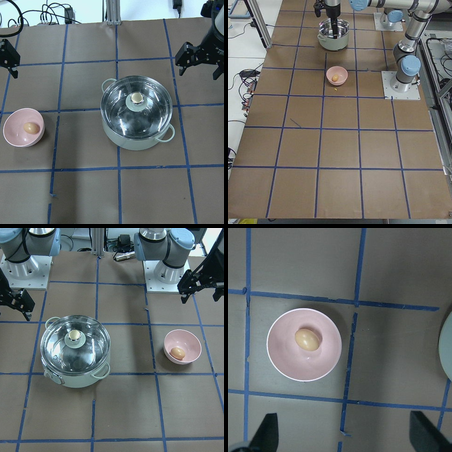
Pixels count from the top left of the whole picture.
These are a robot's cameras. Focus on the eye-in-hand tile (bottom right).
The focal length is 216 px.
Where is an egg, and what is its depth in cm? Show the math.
Position in the image: (307, 340)
Edge pixels: (295, 334), (319, 346)
Size in the image = sqrt((319 - 295)**2 + (346 - 334)**2) = 27 px
Real size ~ 5.7 cm
Depth = focal length * real size / size in the image = 216 * 5.7 / 27 = 45.6 cm
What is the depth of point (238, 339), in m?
0.497
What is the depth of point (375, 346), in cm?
49.5
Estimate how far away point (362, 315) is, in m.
0.481
